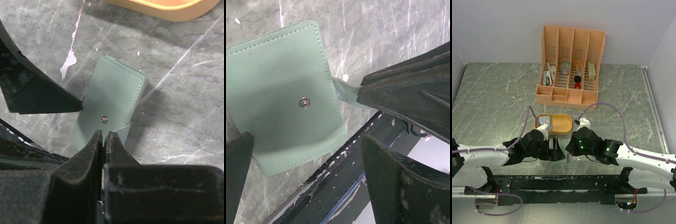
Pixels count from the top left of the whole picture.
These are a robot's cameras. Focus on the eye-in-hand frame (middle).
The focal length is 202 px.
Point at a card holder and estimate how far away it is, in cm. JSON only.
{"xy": [276, 93], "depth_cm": 14.1}
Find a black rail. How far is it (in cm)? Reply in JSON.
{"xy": [360, 177], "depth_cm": 27.8}
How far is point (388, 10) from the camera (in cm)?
25.6
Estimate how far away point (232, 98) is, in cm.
13.7
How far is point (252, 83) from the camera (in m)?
0.135
